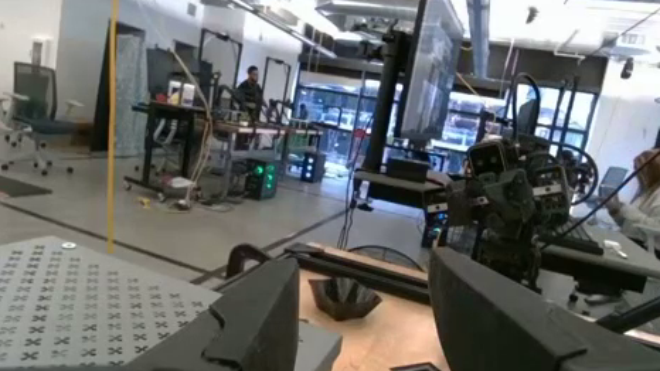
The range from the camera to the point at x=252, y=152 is 5.56 m.
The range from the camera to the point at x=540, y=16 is 5.06 m.
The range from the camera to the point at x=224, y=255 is 3.34 m.
